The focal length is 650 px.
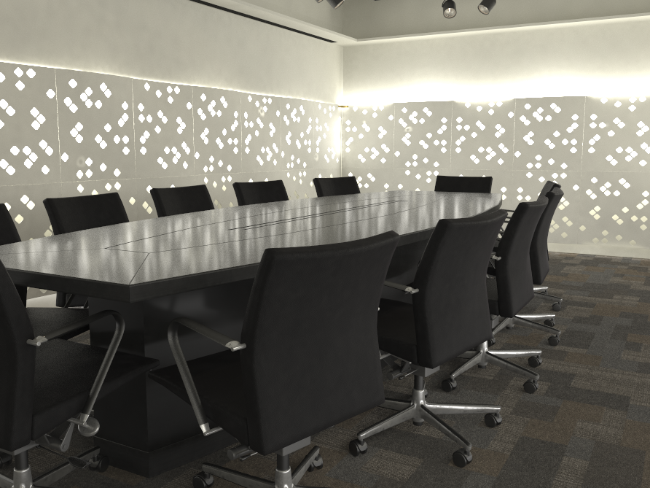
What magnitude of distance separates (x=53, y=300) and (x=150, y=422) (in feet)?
7.47

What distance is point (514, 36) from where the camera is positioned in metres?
5.99

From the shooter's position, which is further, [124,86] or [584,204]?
[584,204]

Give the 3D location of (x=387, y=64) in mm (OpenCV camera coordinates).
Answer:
(639, -1839, 6622)

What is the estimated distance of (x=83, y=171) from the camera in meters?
3.92

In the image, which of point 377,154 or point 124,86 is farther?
point 377,154

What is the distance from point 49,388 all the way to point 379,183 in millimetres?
5351

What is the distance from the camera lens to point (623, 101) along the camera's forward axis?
5515 millimetres

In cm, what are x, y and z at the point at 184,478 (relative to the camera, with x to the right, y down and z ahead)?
(-41, 69, 190)

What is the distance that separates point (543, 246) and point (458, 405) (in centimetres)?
126

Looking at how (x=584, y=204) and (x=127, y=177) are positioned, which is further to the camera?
(x=584, y=204)

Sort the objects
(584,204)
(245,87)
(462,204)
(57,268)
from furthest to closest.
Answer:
(584,204) > (245,87) > (462,204) > (57,268)

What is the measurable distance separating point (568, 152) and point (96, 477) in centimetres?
503

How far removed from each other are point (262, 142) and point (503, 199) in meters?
2.40

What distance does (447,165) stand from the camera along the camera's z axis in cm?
631

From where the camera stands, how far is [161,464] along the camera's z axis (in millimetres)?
1911

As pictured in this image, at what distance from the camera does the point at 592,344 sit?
10.5 ft

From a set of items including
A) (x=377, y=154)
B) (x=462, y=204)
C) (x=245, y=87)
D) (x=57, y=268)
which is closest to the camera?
(x=57, y=268)

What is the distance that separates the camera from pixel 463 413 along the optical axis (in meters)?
2.36

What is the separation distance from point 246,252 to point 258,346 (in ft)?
1.80

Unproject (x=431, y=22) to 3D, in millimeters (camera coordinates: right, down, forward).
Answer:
(1048, -2176, 6345)

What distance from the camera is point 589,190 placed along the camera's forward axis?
585cm

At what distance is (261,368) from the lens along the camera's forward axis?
1.37 m
